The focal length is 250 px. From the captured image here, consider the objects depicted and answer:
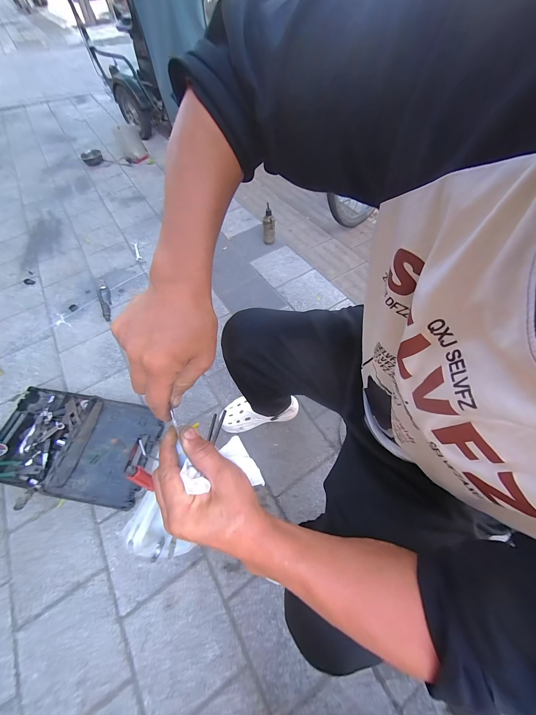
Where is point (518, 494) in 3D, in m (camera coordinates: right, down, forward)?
(0.182, 0.100, 0.182)

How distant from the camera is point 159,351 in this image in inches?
9.18

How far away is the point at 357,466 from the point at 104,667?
0.838 meters

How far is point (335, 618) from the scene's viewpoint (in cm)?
23.6

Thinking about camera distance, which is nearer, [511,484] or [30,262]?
[511,484]

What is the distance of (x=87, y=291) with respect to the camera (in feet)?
4.207

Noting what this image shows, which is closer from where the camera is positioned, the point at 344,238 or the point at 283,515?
the point at 283,515

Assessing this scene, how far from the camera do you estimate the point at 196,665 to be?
620 mm

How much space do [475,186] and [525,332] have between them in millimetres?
94

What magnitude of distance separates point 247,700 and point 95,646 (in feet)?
1.321

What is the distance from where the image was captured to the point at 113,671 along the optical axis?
62.3 cm

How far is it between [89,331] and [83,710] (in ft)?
3.870

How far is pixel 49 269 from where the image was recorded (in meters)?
1.378

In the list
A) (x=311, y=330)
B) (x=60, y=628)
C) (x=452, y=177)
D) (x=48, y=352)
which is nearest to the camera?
(x=452, y=177)

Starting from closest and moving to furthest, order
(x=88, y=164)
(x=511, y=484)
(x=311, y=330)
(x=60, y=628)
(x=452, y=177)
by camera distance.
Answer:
(x=452, y=177) → (x=511, y=484) → (x=311, y=330) → (x=60, y=628) → (x=88, y=164)

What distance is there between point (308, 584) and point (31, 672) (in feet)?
3.057

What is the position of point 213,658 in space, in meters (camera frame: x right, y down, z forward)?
(-0.135, 0.751, 0.626)

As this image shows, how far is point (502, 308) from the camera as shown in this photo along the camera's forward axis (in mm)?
159

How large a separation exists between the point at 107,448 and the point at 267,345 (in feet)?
2.453

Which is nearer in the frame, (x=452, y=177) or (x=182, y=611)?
(x=452, y=177)

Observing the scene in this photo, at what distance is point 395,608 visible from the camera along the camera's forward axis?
0.728 ft

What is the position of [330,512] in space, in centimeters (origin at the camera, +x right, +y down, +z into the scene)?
(9.0, 22.2, 35.8)

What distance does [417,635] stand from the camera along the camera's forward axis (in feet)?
0.697
